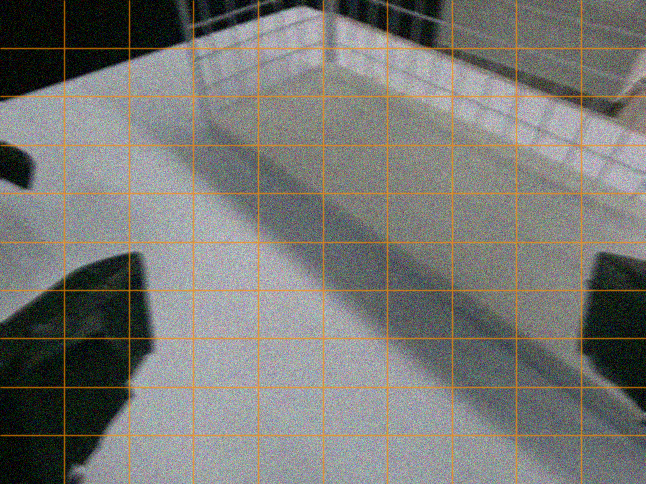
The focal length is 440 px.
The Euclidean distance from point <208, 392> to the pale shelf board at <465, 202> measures 202 mm.
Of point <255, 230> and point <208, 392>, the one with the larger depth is point <255, 230>.
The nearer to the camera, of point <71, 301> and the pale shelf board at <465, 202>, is point <71, 301>.
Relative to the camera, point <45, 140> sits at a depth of 392 mm.
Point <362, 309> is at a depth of 261 mm.
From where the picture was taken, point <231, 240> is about 302 mm away.
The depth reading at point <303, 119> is 377 mm.
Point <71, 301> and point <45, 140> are 399 mm apart.
